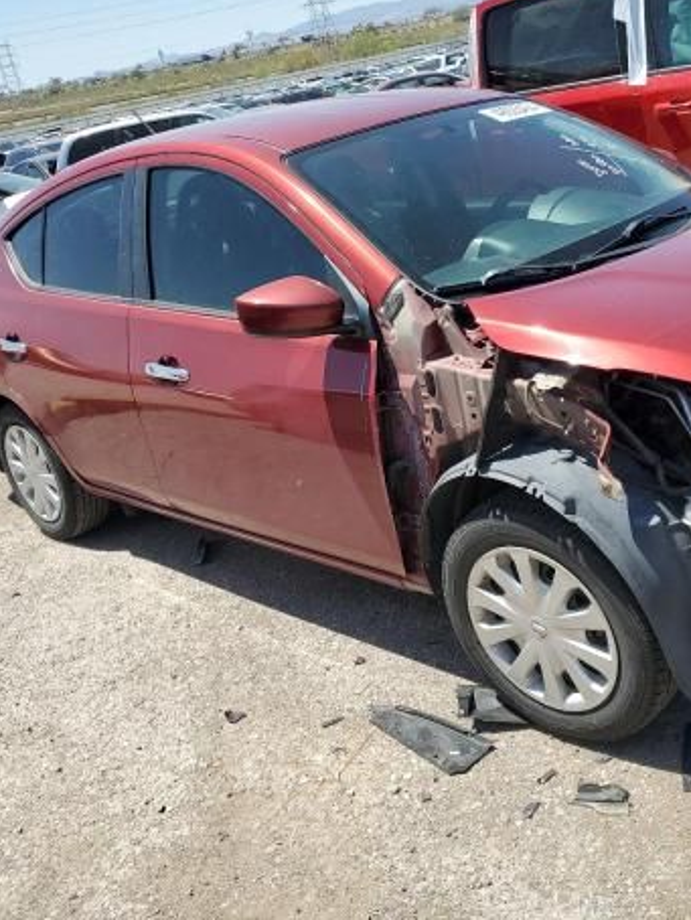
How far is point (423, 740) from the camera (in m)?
3.229
